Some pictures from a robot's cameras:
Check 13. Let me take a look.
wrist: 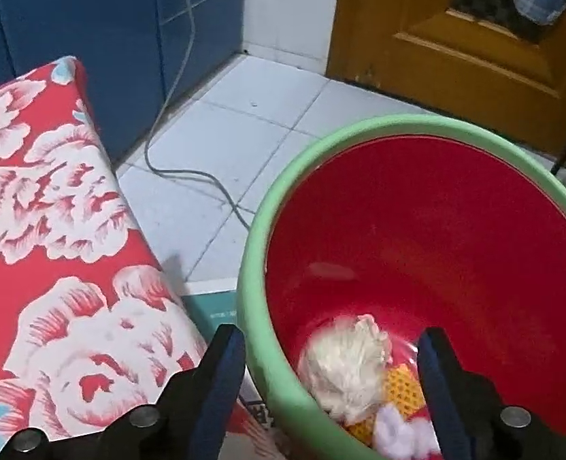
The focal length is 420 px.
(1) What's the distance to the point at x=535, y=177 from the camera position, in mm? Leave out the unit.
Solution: 259
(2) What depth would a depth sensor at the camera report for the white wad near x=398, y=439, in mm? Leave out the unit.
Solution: 323
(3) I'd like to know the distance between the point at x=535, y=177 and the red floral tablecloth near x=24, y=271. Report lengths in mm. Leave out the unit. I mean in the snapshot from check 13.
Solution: 320
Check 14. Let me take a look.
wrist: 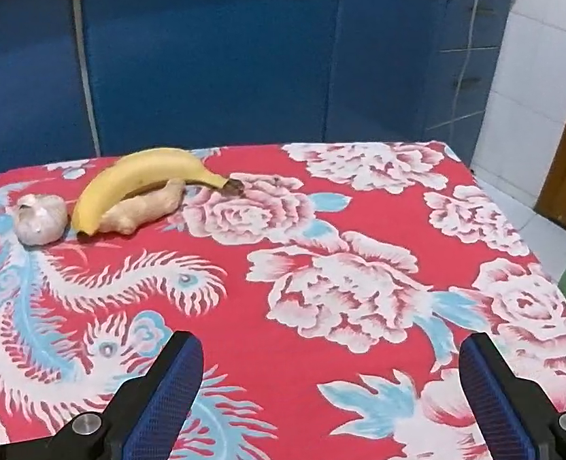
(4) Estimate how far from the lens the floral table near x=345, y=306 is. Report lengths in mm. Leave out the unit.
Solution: 291
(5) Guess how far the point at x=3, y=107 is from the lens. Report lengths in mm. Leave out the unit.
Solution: 456
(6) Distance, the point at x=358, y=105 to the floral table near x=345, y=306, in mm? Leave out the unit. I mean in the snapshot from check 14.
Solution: 695
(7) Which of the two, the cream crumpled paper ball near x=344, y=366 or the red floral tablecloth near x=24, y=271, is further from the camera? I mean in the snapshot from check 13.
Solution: cream crumpled paper ball
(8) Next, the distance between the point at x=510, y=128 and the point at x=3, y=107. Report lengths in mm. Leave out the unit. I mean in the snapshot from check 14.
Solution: 1425
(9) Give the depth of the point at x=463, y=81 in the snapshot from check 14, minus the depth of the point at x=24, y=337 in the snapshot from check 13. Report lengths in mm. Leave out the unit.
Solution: 958
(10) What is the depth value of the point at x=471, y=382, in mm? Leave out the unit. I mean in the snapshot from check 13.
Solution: 86
